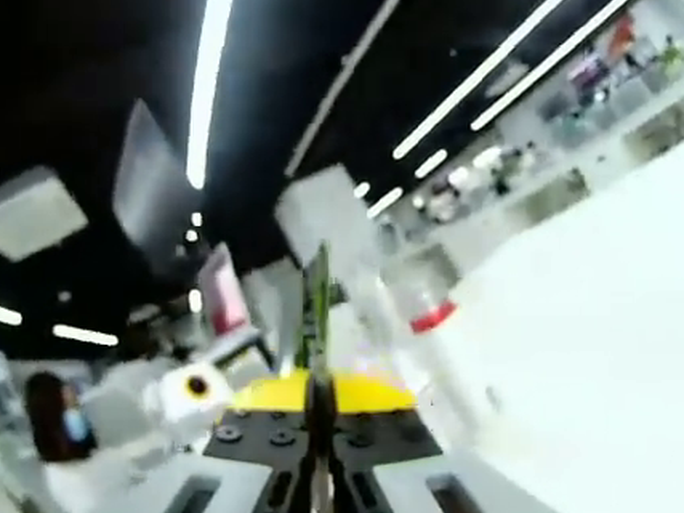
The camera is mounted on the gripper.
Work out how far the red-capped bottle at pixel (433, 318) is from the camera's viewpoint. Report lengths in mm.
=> 277 mm
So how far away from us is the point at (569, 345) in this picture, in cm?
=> 30 cm
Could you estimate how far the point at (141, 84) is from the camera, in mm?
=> 2011 mm
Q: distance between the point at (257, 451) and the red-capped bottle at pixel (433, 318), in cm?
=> 23 cm
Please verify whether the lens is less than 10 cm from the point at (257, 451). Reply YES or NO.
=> YES
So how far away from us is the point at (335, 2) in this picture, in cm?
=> 229 cm
